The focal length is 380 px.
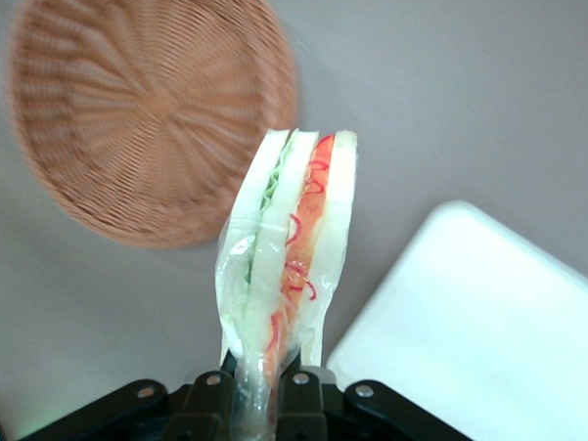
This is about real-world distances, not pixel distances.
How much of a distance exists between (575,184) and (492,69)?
0.151 metres

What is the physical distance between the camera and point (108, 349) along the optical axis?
487 mm

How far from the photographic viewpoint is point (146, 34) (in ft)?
1.305

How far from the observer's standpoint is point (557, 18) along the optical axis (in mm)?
372

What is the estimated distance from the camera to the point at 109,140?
0.422m

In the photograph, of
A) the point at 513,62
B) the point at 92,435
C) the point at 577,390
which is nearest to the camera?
the point at 92,435

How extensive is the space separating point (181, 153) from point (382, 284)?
0.270 meters

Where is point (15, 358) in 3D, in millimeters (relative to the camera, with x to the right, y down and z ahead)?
(-370, 183, 501)

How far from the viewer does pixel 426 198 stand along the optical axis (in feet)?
1.364

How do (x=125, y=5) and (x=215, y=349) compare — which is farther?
(x=215, y=349)

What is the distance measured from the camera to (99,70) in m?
0.410

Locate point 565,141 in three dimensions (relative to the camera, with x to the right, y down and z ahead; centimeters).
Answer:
(28.2, -8.2, 39.2)

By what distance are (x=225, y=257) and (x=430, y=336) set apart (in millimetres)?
372

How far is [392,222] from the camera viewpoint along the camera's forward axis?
42.4 centimetres

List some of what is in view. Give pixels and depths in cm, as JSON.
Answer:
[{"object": "sandwich", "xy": [289, 251], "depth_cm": 14.4}]

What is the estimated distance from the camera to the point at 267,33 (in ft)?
1.119

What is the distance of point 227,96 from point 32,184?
0.263 m

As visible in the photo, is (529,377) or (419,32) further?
(529,377)
